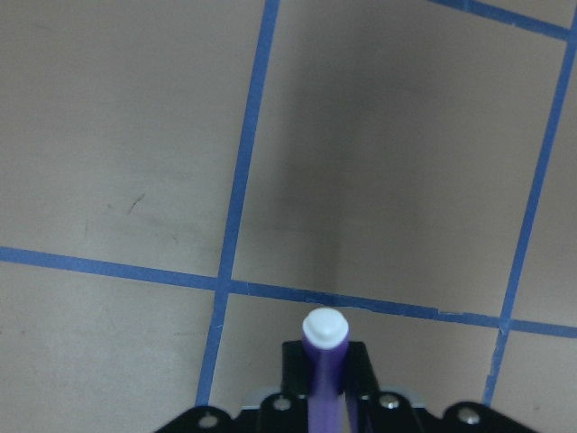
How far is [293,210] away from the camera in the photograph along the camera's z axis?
31.6cm

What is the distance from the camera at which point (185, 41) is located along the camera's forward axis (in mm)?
289

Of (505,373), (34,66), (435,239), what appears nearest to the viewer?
(34,66)

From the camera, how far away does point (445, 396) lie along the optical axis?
1.167 ft

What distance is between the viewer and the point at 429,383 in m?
0.352

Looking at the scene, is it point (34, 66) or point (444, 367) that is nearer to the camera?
point (34, 66)

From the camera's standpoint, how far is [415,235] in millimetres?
334

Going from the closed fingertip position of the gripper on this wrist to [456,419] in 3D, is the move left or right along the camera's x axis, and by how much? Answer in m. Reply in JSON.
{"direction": "right", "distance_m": 0.028}

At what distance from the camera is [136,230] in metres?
0.300

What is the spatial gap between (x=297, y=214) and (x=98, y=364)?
184 millimetres

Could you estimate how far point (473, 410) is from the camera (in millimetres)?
108

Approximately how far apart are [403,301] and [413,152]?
4.70 inches

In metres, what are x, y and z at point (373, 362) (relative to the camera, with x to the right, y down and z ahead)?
(0.067, 0.117, 0.341)

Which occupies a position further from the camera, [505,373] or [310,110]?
[505,373]

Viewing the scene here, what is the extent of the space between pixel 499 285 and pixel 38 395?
14.56 inches

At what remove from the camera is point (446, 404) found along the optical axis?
35.7 centimetres

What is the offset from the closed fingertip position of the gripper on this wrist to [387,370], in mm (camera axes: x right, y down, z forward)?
(67, 68, 184)

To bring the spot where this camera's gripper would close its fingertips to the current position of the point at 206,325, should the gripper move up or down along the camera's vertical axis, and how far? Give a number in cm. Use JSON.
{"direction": "down", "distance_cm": 2.4}

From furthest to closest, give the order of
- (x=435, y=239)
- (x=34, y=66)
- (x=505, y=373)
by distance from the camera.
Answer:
(x=505, y=373) → (x=435, y=239) → (x=34, y=66)

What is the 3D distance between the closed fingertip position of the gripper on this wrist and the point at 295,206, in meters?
0.169

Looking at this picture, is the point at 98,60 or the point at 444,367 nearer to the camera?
the point at 98,60

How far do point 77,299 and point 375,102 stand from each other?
262mm

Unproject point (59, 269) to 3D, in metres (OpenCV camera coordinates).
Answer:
(-0.164, 0.036, 0.295)

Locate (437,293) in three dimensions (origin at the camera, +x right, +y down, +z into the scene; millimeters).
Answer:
(120, 62, 343)

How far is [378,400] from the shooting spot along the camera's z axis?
0.370ft

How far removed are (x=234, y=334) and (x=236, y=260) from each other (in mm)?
58

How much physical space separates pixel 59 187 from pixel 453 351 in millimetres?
331
